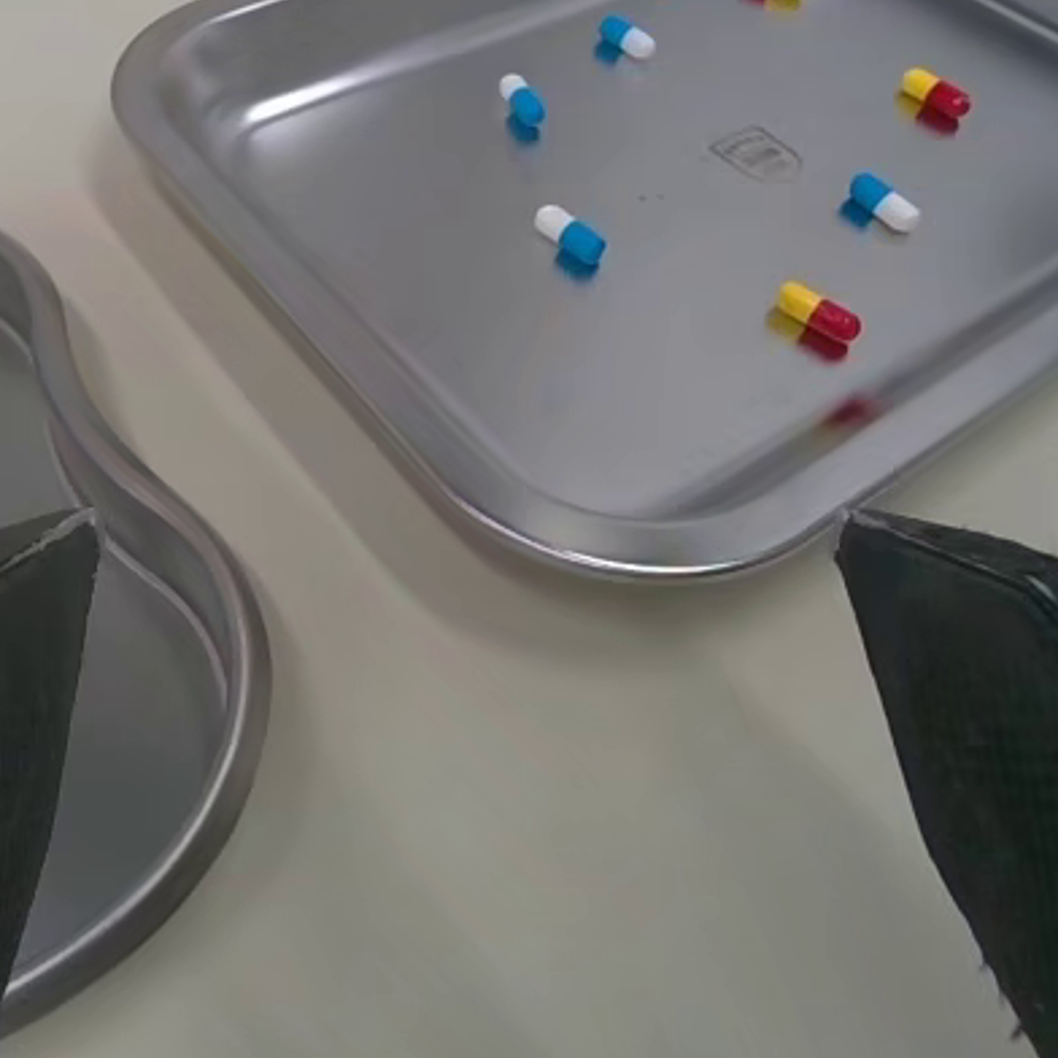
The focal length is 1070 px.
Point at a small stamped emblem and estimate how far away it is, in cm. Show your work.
Position in the image: (748, 152)
Edges: (729, 134), (793, 180)
Span in the image = √((793 - 729)² + (180 - 134)²) = 79 px
Actual span ≈ 2.2 cm
Distance from the camera = focal length · actual span / span in the image = 1070 · 2.2 / 79 = 29.8 cm
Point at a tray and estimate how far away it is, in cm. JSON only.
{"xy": [624, 422], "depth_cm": 22.7}
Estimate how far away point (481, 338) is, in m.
0.241
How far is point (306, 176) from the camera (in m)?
0.275
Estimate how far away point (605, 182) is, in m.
0.281
